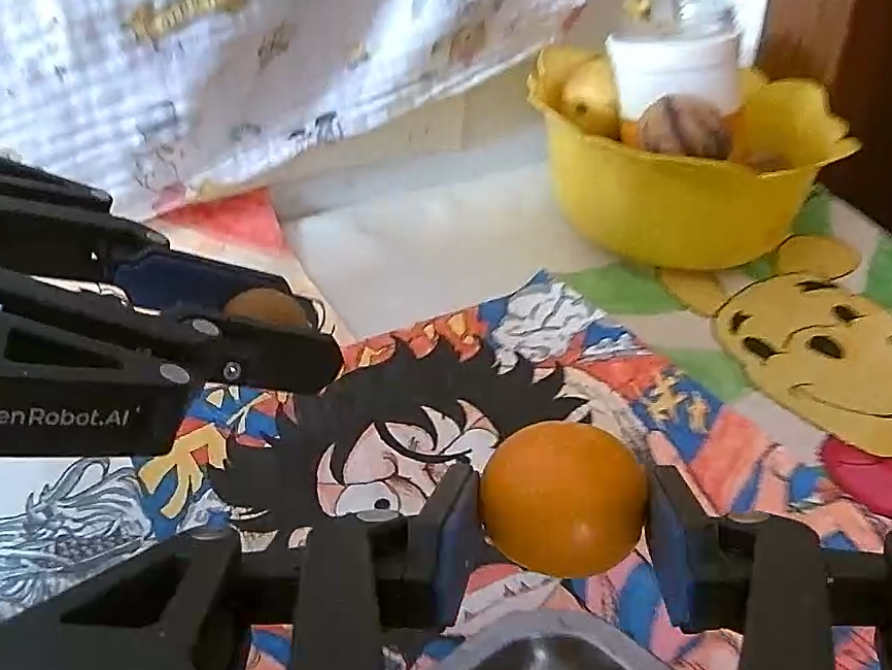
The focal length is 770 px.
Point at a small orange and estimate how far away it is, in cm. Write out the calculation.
Location: (562, 490)
Opposite edges: (562, 422), (562, 577)
Apparent span = 577 - 422 = 155 px
True span: about 2.9 cm
Distance = focal length * true span / apparent span = 770 * 2.9 / 155 = 14.4 cm
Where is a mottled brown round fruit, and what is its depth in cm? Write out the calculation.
Location: (677, 127)
Opposite edges: (638, 122), (728, 129)
Apparent span = sqrt((728 - 638)^2 + (129 - 122)^2) = 90 px
True span: about 4.9 cm
Distance = focal length * true span / apparent span = 770 * 4.9 / 90 = 41.9 cm
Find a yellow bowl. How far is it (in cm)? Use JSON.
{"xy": [659, 210], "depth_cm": 44.1}
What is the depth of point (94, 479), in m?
0.30
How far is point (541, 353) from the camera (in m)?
0.42
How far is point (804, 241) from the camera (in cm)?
53.4
